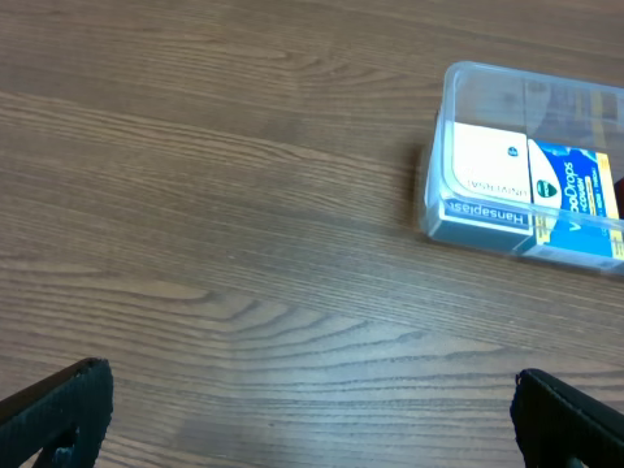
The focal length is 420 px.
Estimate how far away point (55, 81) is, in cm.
43.1
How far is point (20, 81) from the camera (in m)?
0.43
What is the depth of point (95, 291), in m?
0.35
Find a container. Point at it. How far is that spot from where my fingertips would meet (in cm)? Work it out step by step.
Where the fingertips would meet: at (306, 384), depth ≈ 9.5 cm
Container: at (533, 128), depth ≈ 39.9 cm
Ahead = object depth - fingertip depth = 39.9 - 9.5 = 30.4 cm
Right of the fingertips ≈ 21.3 cm
Down from the fingertips ≈ -13.6 cm
Straight-line distance = sqrt(ahead^2 + right^2 + down^2) = sqrt(30.4^2 + 21.3^2 + (-13.6)^2) = 39.5 cm
